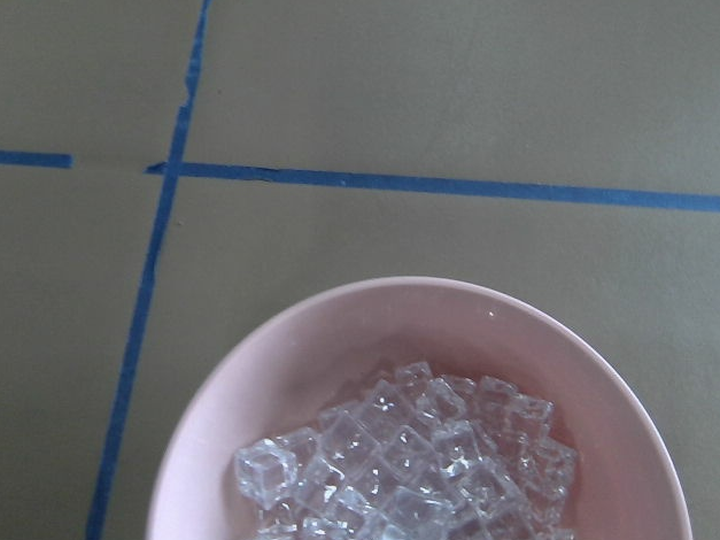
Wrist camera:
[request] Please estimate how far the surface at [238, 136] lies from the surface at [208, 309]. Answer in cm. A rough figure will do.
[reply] About 12 centimeters.
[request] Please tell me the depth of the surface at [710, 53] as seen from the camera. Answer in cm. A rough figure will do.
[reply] Somewhere near 33 centimeters.
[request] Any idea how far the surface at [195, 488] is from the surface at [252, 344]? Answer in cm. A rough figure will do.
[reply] Approximately 7 centimeters.
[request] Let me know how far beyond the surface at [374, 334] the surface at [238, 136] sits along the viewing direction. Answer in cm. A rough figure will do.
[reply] Around 9 centimeters, I think.
